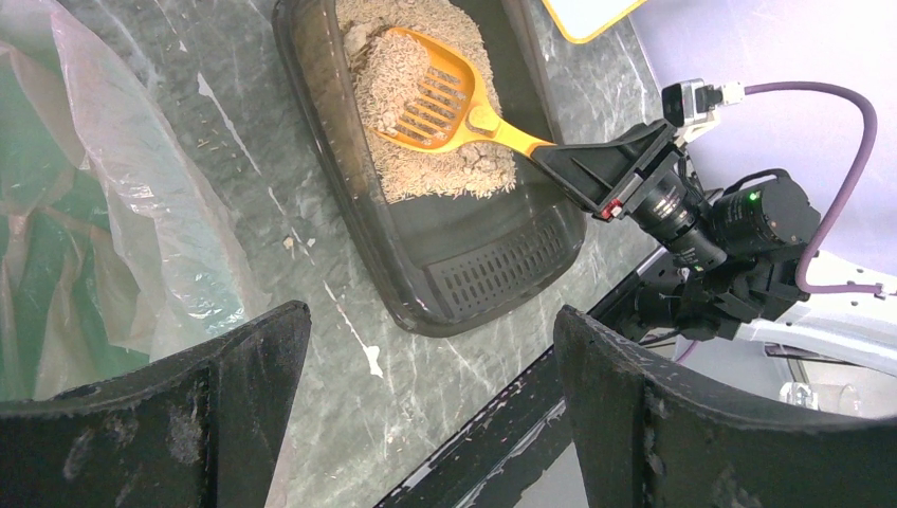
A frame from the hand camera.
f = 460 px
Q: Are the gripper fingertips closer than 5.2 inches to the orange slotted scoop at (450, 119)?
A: No.
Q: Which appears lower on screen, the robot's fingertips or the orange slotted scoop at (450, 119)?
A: The robot's fingertips.
